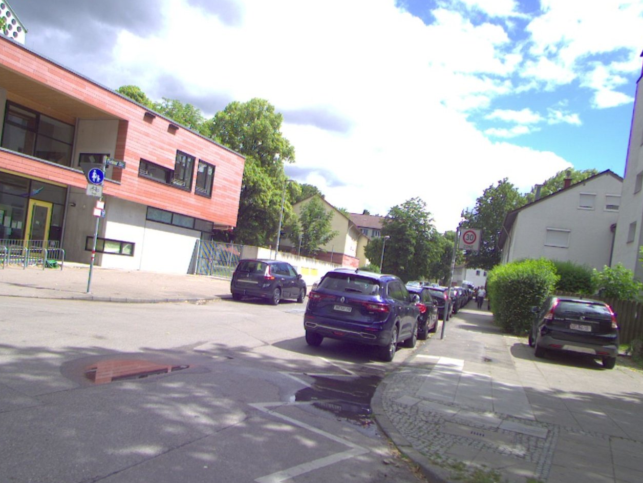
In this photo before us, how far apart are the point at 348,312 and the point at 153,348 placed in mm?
3710

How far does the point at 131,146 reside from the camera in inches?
921

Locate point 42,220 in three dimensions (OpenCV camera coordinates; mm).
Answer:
(-14295, -1055, 24941)

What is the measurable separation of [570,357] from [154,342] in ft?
38.6

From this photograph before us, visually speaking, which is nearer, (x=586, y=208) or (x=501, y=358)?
(x=501, y=358)

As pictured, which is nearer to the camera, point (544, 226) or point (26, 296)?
point (26, 296)

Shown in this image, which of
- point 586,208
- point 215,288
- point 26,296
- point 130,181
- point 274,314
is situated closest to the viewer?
point 26,296

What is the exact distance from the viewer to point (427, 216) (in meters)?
69.9

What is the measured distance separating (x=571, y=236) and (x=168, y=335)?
36135 millimetres

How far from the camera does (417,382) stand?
26.2 ft

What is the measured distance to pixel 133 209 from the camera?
2463 cm

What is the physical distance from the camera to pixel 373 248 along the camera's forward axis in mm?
73545

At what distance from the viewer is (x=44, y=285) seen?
46.0 ft

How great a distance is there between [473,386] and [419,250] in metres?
62.8

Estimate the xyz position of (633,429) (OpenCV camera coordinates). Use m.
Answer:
(4.05, 2.36, 6.80)

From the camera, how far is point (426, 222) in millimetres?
70157

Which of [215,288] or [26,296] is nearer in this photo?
[26,296]

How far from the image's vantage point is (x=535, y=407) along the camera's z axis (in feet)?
23.7

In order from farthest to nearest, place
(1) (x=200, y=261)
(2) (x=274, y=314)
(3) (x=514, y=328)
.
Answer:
(1) (x=200, y=261), (3) (x=514, y=328), (2) (x=274, y=314)

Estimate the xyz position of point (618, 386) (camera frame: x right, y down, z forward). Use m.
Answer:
(5.84, 2.78, 10.34)

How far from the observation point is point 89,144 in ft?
78.8

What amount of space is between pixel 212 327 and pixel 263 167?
161ft

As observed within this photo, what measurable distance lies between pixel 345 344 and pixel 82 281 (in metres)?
9.78
